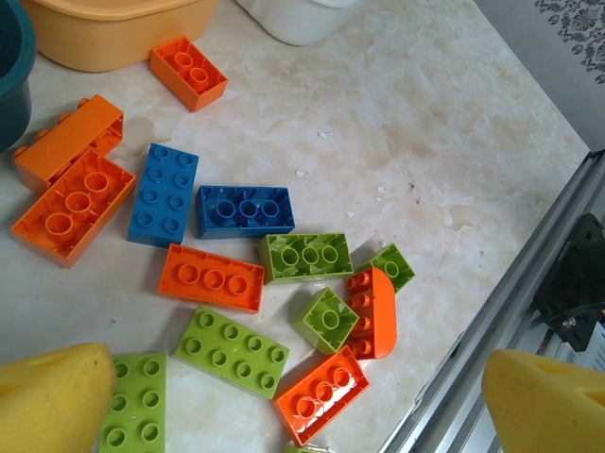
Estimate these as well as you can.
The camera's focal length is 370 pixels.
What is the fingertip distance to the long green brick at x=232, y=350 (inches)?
5.3 inches, roughly.

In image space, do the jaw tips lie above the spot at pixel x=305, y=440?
Yes.

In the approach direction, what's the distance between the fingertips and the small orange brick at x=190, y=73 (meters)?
About 0.224 meters.

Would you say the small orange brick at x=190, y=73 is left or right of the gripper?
Left, judging by the image.

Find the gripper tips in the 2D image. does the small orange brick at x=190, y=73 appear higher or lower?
In the 2D image, the small orange brick at x=190, y=73 appears higher than the gripper tips.

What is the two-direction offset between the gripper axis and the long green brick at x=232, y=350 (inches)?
Shift 1.5 inches left and 3.4 inches down.

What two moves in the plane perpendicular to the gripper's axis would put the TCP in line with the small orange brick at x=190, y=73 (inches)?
Move 3.1 inches left and 2.2 inches up.

